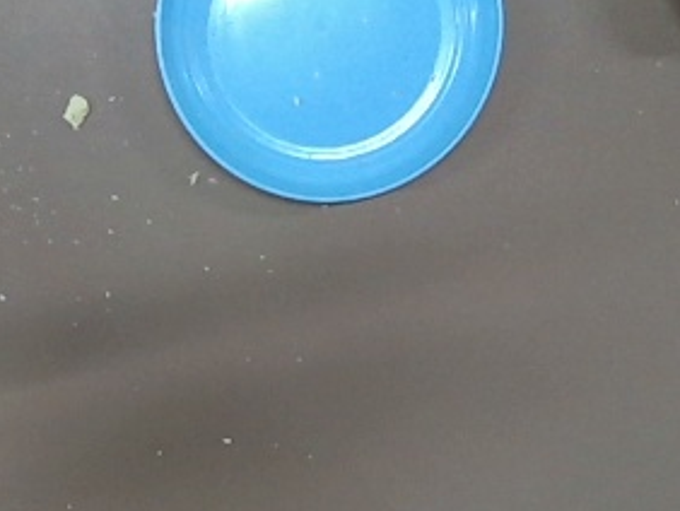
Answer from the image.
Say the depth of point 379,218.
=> approx. 23 inches
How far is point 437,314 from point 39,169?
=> approx. 10 inches
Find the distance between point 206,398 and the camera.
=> approx. 23 inches
